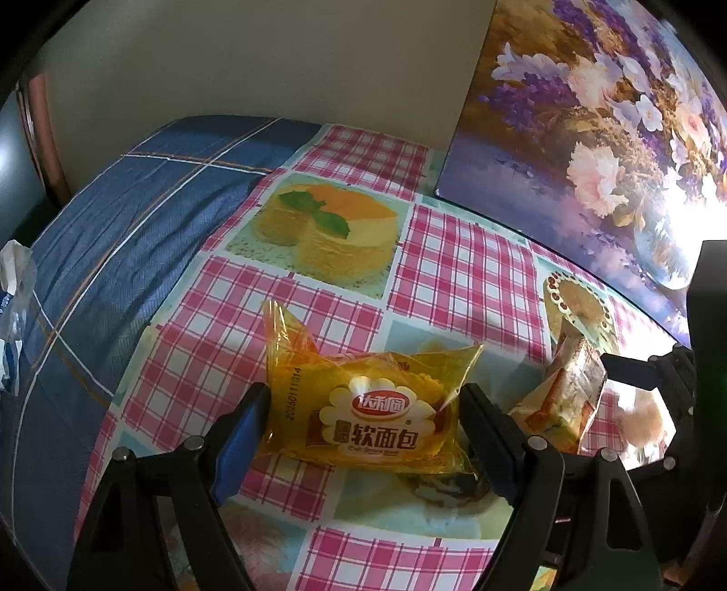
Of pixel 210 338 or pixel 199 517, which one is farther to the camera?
pixel 210 338

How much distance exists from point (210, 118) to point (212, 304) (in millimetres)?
359

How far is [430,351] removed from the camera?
15.9 centimetres

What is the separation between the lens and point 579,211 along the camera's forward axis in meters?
0.206

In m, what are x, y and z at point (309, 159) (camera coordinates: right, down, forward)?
(-0.054, -0.155, 0.251)

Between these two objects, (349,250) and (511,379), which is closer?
(511,379)

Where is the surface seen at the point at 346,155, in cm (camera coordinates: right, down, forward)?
(-1.8, -16.6, 26.5)

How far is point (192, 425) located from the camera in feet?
0.381

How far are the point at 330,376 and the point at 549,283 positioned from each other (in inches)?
8.55

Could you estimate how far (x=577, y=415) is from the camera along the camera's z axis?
0.108 metres

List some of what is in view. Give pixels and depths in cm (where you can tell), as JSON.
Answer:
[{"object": "yellow soft-bread packet", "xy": [372, 409], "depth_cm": 9.6}, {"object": "crumpled white bag", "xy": [13, 292]}, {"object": "pink checked tablecloth", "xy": [455, 262], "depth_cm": 20.3}, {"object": "floral painting", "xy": [590, 137]}]

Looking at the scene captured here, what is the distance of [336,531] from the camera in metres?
0.102

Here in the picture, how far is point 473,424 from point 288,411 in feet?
0.231

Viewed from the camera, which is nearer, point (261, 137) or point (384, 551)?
point (384, 551)

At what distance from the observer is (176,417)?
11.6 centimetres

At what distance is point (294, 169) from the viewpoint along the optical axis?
0.779 feet

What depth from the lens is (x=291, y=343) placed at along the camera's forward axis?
4.47 inches

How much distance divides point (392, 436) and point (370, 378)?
0.023 m
